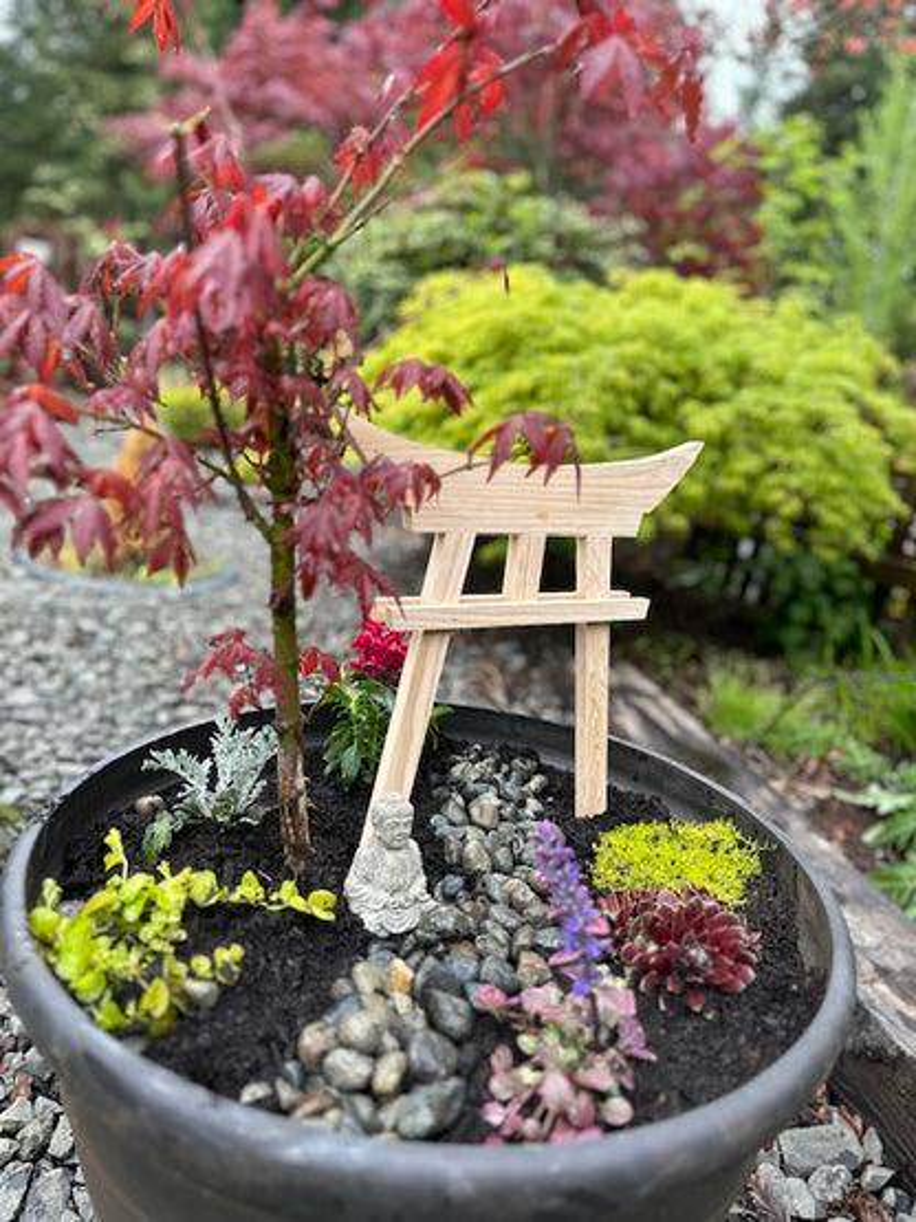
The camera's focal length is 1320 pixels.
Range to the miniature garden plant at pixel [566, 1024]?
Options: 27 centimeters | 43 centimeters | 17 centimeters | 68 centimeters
68 centimeters

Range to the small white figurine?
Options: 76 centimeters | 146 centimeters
76 centimeters

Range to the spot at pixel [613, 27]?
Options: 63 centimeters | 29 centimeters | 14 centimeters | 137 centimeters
63 centimeters

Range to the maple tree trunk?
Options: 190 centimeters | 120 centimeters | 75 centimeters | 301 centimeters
75 centimeters

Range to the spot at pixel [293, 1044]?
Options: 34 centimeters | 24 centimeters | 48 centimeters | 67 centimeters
67 centimeters

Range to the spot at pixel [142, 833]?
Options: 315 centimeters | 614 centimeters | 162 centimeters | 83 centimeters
83 centimeters

